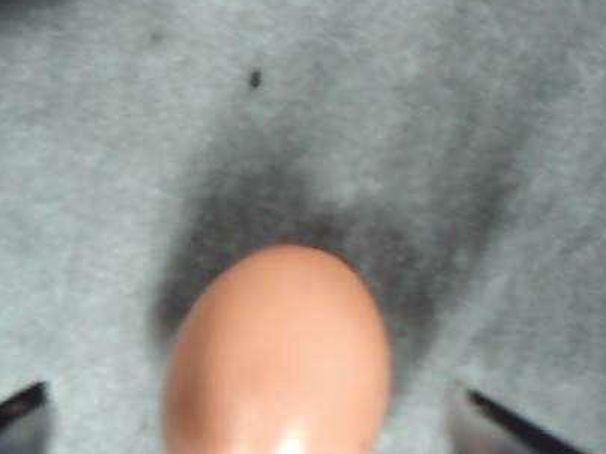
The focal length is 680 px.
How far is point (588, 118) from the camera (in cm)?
14.0
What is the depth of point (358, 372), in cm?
12.5
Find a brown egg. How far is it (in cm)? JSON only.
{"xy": [277, 382], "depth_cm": 12.3}
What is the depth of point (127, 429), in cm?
16.3
